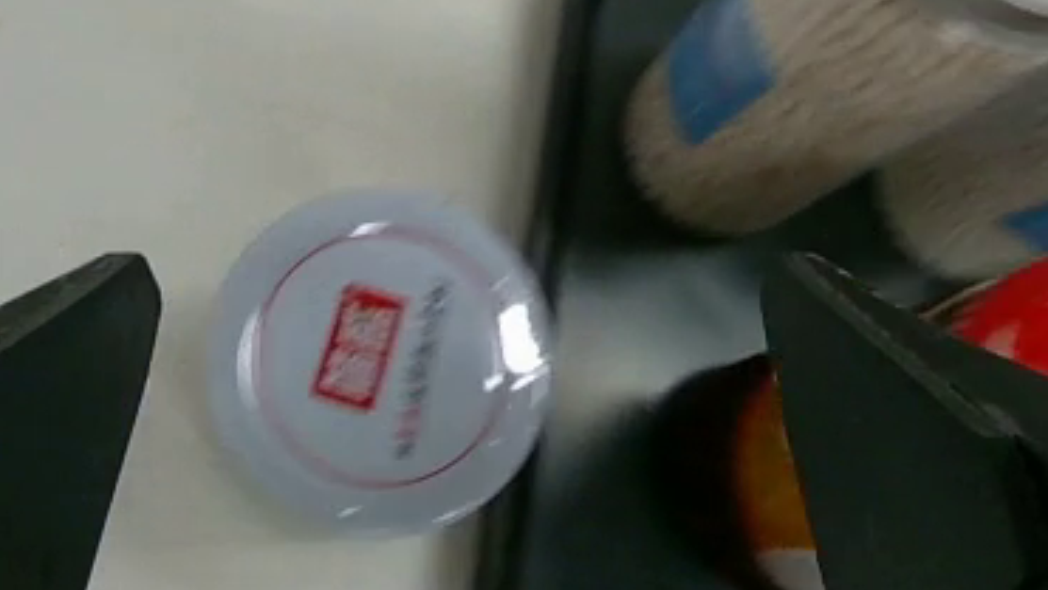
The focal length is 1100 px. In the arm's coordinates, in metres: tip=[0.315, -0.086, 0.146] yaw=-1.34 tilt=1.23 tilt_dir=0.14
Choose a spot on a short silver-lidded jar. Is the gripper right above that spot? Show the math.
Short silver-lidded jar: pixel (377, 357)
Spot straight below the gripper: (405, 341)
Error right in the image ≈ -0.005 m
Error up in the image ≈ -0.002 m
Image right, in the arm's axes = (cos(yaw), sin(yaw)) = (cos(-1.34), sin(-1.34)) = (0.229, -0.973)
Image up, in the arm's axes = (-sin(yaw), cos(yaw)) = (0.973, 0.229)
Move = error right × image right + error up × image up = -0.005 × (0.229, -0.973) + (-0.002) × (0.973, 0.229) = (-0.003, 0.004) m
Goal = tip + move = (0.315, -0.086) + (-0.003, 0.004) = (0.312, -0.082) m
Length of the move = √((-0.003)² + 0.004²) = 0.005 m
Lined up (within 0.02 m)? 0.005 < 0.02, so yes
